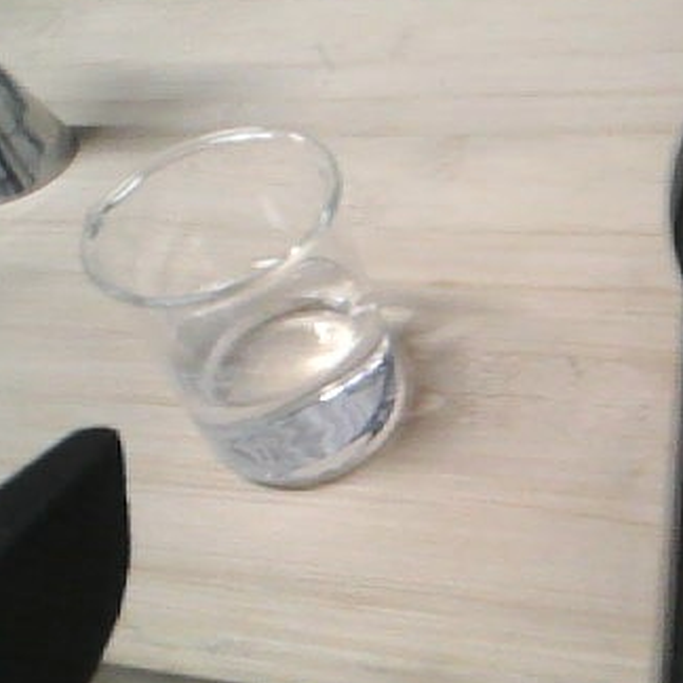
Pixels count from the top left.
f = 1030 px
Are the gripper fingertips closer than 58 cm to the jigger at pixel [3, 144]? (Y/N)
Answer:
Y
